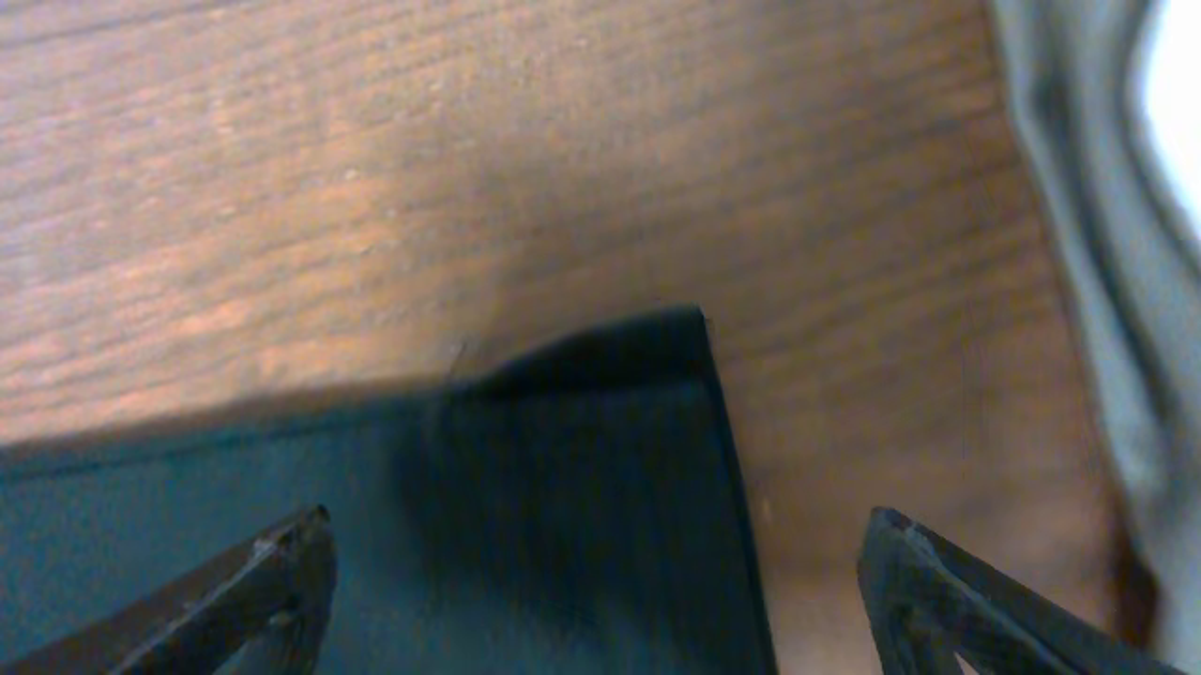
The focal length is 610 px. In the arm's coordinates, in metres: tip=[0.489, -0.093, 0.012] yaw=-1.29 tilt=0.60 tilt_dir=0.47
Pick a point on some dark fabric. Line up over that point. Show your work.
Dark fabric: at (528, 490)
Where the gripper would land: (608, 536)
Error right in the image ≈ -0.016 m
Error up in the image ≈ 0.008 m
Image right, in the arm's axes = (cos(yaw), sin(yaw)) = (cos(-1.29), sin(-1.29)) = (0.277, -0.961)
Image up, in the arm's axes = (-sin(yaw), cos(yaw)) = (0.961, 0.277)
Move = error right * image right + error up * image up = -0.016 * (0.277, -0.961) + 0.008 * (0.961, 0.277) = (0.003, 0.018) m
Goal = tip + move = (0.489, -0.093) + (0.003, 0.018) = (0.492, -0.075) m
Distance to move = sqrt(0.003^2 + 0.018^2) = 0.018 m
Already lined up (within 0.02 m)? 0.018 < 0.02, so yes
